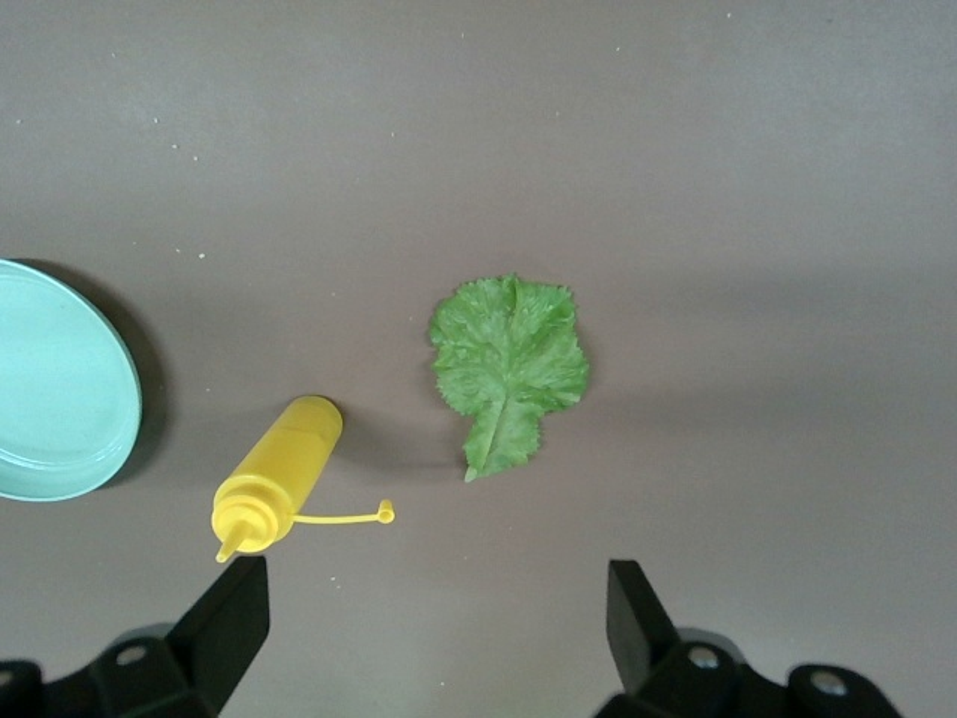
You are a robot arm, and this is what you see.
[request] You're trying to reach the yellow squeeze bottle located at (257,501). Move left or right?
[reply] left
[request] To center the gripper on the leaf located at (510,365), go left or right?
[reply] right
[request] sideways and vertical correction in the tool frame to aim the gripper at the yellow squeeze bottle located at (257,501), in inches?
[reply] 4.5 inches to the left, 1.5 inches down
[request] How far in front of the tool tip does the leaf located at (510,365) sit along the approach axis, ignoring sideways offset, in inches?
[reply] roughly 11.1 inches
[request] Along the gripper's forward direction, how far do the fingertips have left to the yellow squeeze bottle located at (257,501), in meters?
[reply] roughly 0.159 meters
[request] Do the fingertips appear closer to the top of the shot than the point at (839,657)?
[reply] yes
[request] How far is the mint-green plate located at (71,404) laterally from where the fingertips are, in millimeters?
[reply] 319 millimeters to the left
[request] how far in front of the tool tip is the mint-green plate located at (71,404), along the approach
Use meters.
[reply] roughly 0.303 meters
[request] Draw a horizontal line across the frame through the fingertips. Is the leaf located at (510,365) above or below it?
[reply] above
